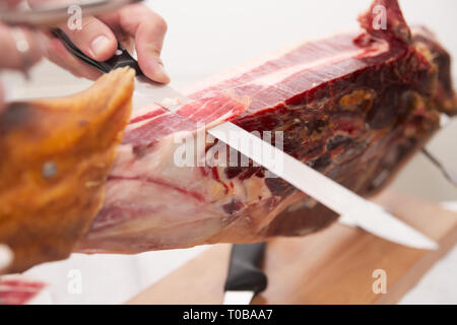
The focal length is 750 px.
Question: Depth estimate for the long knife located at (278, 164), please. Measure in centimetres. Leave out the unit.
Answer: 66.7

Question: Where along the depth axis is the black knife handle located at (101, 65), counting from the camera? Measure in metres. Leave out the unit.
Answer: 0.685

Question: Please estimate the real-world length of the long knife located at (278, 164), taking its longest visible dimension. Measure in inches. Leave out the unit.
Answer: 15.3

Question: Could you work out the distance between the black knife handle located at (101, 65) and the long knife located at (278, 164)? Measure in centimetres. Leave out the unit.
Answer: 18.6

